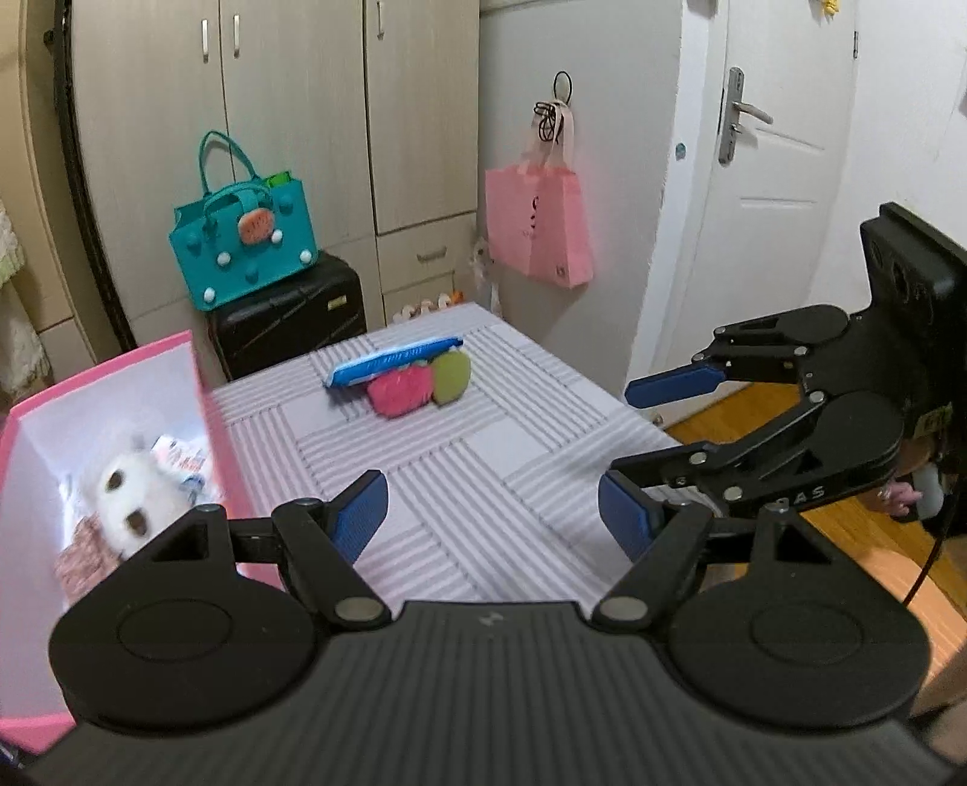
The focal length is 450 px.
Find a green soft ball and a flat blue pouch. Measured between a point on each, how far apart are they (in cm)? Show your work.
Green soft ball: at (452, 376), depth ≈ 42.0 cm
Flat blue pouch: at (390, 360), depth ≈ 39.6 cm
Offset across the image ≈ 5.5 cm
Depth offset = 42.0 − 39.6 = 2.4 cm
Distance = √(offset across the image² + depth offset²) = √(5.5² + 2.4²) = 6.0 cm
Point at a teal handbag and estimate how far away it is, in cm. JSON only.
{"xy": [245, 242], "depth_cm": 76.8}
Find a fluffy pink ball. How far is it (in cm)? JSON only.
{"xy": [402, 390], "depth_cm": 39.9}
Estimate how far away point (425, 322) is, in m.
0.547
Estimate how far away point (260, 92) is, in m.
0.775
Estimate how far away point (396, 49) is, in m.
0.909
